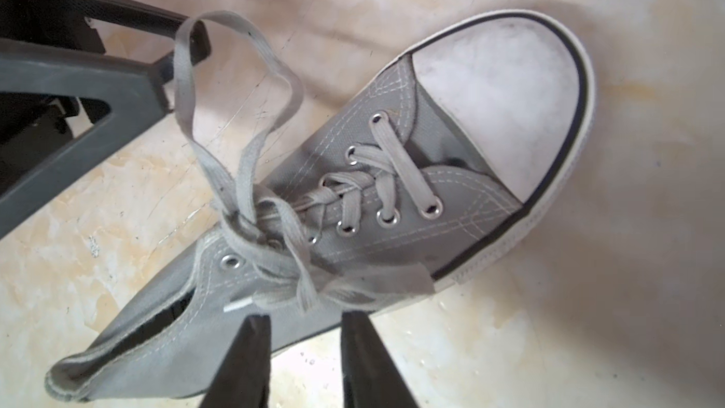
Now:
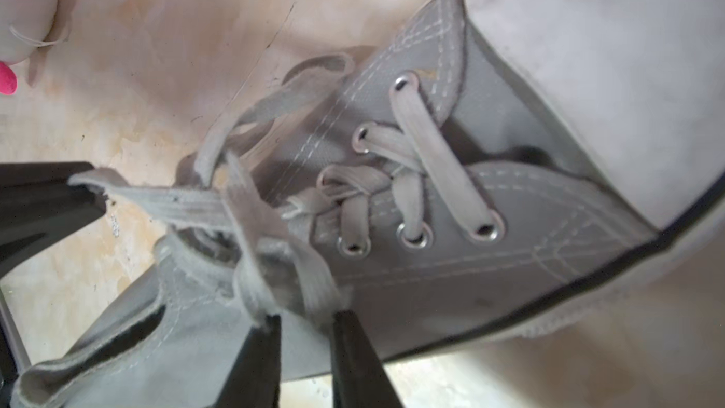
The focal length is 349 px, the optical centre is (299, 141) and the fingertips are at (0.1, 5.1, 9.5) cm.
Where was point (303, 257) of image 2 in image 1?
[317, 237]
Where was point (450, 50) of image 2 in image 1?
[408, 98]
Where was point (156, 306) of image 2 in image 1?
[182, 293]
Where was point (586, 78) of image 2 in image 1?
[482, 117]
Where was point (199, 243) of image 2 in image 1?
[242, 228]
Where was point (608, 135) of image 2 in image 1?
[495, 149]
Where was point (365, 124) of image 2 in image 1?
[353, 144]
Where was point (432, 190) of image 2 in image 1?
[400, 185]
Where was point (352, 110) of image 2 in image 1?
[343, 135]
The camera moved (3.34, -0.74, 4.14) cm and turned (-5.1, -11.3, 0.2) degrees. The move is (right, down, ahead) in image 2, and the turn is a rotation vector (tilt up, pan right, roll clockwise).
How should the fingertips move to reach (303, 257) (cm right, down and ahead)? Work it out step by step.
Same point in image 1: (317, 237)
Lens distortion: small
With the camera's turn undone = (317, 237) rotated by (5.1, 11.3, -0.2) degrees = (387, 206)
Disparity in x = 387 - 303 = 84 px
Pixels from centre = 387 - 299 = 88 px
Depth = (focal length * move right - pixels from centre * move ahead) / disparity = (349 * 3.34 - 88 * 4.14) / 84 = (1165.66 - 364.32) / 84 = 801.34 / 84 = 9.5 cm
Right of the camera: about 0.1 cm
Down from the camera: about 3.0 cm
Offset = (right, down, depth) - fingertips = (0.1, 3.0, 9.5) - (0.1, 5.1, 9.5) = (0.0, -2.1, 0.0) cm
Between the fingers? no
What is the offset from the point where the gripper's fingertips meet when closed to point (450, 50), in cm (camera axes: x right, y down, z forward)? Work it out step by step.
Same point in image 1: (408, 98)
Lens distortion: small
With the camera's turn undone = (408, 98) rotated by (5.1, 11.3, -0.2) degrees = (492, 60)
Disparity in x = 492 - 450 = 42 px
Pixels from centre = 492 - 299 = 193 px
Depth = (focal length * move right - pixels from centre * move ahead) / disparity = (349 * 3.34 - 193 * 4.14) / 42 = (1165.66 - 799.02) / 42 = 366.64 / 42 = 8.7 cm
Right of the camera: about 3.7 cm
Down from the camera: about -2.1 cm
Offset = (right, down, depth) - fingertips = (3.7, -2.1, 8.7) - (0.1, 5.1, 9.5) = (3.6, -7.2, -0.8) cm
Between the fingers? no
